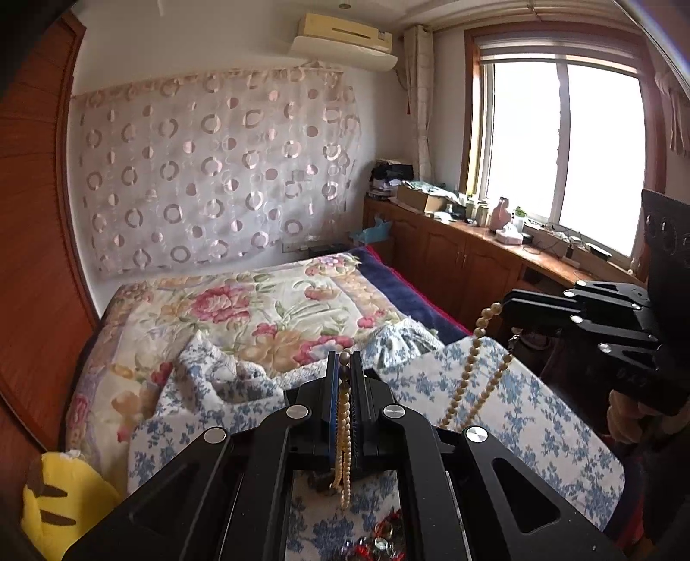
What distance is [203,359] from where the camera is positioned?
28.72 inches

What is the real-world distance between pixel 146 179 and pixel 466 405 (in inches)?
83.24

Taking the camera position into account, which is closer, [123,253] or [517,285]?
[517,285]

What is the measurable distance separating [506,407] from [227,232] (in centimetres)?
201.1

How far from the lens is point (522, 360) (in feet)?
4.307

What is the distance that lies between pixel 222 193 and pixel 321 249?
0.942 meters

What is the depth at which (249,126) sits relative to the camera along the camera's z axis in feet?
5.089

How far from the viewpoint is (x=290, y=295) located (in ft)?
3.851

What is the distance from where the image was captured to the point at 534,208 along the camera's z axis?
1416mm

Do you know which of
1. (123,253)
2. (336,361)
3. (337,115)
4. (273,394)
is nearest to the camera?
(336,361)

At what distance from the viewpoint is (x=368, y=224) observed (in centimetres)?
228.5

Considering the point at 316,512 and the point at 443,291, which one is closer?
the point at 316,512

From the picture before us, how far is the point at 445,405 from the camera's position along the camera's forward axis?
0.358 metres

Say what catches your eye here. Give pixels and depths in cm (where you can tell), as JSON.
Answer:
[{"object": "cabinet", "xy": [474, 259], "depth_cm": 140.9}, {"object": "pearl necklace", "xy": [343, 436]}]

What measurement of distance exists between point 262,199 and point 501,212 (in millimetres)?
1678

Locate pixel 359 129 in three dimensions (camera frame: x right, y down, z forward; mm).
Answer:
(126, -1374, 1921)

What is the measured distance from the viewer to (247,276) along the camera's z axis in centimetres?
128.3

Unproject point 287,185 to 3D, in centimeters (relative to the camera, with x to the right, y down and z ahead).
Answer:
(-44.5, -83.6, 190.8)
